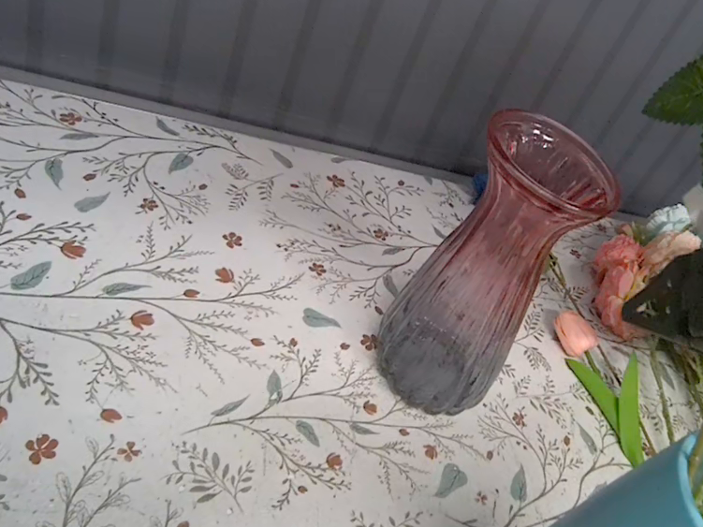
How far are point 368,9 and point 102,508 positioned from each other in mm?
471

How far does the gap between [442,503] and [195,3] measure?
470 millimetres

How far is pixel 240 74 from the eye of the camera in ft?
2.205

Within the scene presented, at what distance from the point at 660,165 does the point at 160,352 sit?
69.5cm

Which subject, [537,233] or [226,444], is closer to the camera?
[537,233]

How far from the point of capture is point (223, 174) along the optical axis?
2.007ft

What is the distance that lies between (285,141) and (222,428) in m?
0.321

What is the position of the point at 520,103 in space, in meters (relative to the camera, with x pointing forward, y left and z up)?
(0.731, -0.207, 0.180)

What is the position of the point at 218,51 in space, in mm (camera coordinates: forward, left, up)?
(653, 124, 196)

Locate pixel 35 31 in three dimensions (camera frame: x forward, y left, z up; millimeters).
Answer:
(626, 277, 197)

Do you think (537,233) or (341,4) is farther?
(341,4)

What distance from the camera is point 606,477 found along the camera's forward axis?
0.515m

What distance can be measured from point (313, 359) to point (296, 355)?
0.013 metres

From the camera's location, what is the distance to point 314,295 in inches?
21.59

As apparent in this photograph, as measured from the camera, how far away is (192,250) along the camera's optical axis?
53.8cm

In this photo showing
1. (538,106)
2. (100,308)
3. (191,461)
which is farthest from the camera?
(538,106)

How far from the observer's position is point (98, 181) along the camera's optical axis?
55.8cm

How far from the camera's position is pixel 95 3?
0.611m

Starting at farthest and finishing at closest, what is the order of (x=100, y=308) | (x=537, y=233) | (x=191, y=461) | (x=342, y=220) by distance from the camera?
(x=342, y=220) → (x=100, y=308) → (x=191, y=461) → (x=537, y=233)

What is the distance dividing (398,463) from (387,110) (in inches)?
15.54

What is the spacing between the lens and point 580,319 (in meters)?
0.596

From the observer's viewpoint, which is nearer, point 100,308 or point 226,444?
point 226,444

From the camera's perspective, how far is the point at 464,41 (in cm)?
66.9
